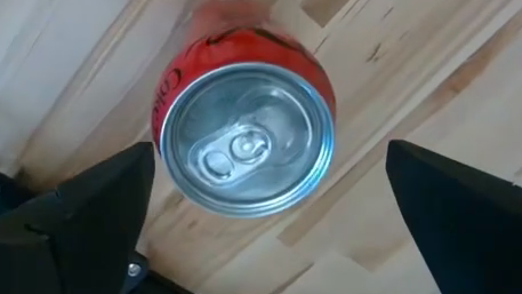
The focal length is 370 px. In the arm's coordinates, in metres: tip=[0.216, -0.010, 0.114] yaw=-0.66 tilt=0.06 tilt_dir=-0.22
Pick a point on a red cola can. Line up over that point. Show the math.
Red cola can: at (243, 113)
Where the gripper would land: (270, 148)
Gap right in the picture ≈ -0.009 m
Gap up in the picture ≈ 0.011 m
Picture right, in the arm's axes = (cos(yaw), sin(yaw)) = (cos(-0.66), sin(-0.66)) = (0.790, -0.613)
Picture up, in the arm's axes = (-sin(yaw), cos(yaw)) = (0.613, 0.790)
Move = gap right × picture right + gap up × picture up = -0.009 × (0.790, -0.613) + 0.011 × (0.613, 0.790) = (0.000, 0.014) m
Goal = tip + move = (0.216, -0.010) + (0.000, 0.014) = (0.216, 0.004) m
Length of the move = √(0.000² + 0.014²) = 0.014 m
Lined up before moving (within 0.02 m)? 0.014 < 0.02, so yes
